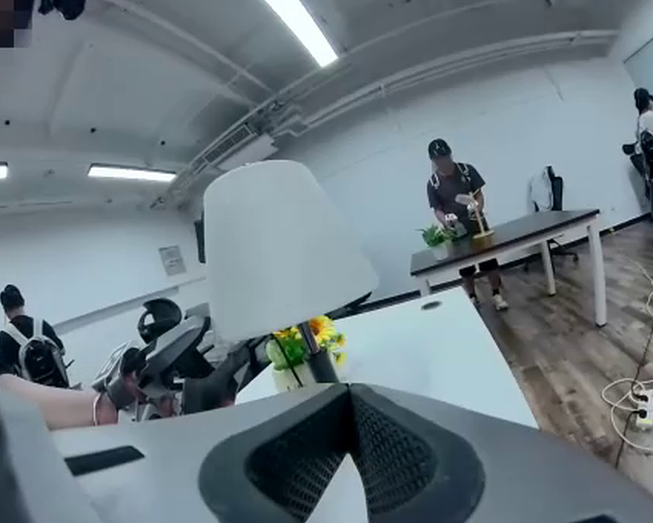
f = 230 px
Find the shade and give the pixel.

<278, 246>

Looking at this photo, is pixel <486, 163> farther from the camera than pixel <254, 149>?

Nope.

